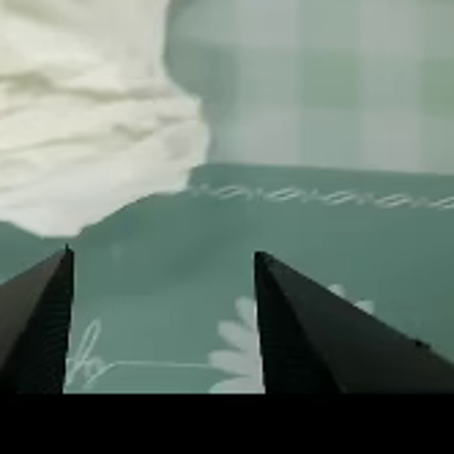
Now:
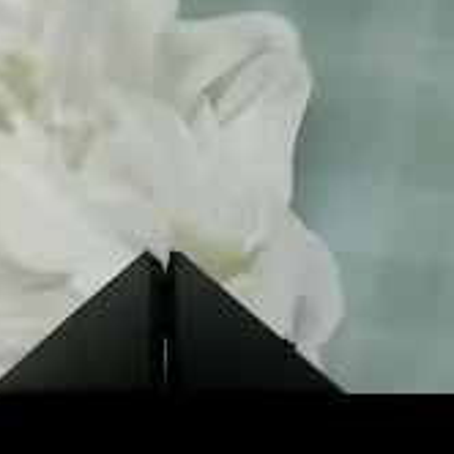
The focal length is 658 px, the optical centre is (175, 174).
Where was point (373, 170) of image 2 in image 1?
out of view
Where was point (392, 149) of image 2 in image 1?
out of view
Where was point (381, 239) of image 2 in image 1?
[302, 38]
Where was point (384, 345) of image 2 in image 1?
[315, 134]
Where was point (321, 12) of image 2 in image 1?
out of view
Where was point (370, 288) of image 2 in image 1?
[297, 83]
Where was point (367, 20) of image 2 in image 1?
out of view
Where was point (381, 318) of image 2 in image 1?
[310, 109]
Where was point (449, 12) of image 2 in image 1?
out of view
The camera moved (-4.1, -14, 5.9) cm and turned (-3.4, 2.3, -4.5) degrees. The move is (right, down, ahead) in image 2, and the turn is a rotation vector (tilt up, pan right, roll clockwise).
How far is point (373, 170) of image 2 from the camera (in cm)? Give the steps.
Same point in image 1: out of view, so can't triangulate
Depth ≈ 34.8 cm
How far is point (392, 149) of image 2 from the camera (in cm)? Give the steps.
Same point in image 1: out of view, so can't triangulate
Depth ≈ 34.5 cm
